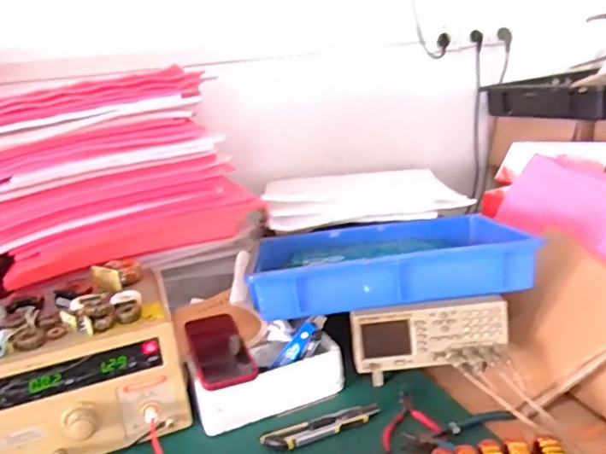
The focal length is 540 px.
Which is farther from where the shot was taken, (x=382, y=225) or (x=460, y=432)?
(x=382, y=225)

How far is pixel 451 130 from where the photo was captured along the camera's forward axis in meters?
1.422

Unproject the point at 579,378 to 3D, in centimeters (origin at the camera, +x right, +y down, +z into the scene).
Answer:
(34.9, 19.1, 67.4)

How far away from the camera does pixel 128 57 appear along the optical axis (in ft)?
4.237

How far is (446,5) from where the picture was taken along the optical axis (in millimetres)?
1313

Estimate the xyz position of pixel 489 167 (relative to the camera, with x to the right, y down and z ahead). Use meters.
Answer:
(0.515, -0.164, 1.480)

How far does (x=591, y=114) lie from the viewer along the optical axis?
114.0cm

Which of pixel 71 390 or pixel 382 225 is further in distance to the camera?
pixel 382 225

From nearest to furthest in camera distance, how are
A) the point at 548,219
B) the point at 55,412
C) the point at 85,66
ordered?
1. the point at 55,412
2. the point at 548,219
3. the point at 85,66

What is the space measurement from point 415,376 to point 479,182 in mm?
834

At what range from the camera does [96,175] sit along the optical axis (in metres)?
0.846

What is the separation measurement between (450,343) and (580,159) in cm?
54.0

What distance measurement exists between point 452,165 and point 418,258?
0.784 m

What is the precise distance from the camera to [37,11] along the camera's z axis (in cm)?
107.3

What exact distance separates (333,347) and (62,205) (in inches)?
19.15

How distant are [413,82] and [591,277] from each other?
723 millimetres

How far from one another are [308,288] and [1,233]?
1.651ft

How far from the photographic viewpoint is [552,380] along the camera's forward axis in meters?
0.684

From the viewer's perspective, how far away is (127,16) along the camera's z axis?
133.5cm

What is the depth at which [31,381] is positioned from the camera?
0.645 metres

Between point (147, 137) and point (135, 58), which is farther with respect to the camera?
point (135, 58)

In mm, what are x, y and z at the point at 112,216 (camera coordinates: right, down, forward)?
(-329, -18, 925)

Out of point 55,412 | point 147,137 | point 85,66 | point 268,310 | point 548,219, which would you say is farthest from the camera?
point 85,66
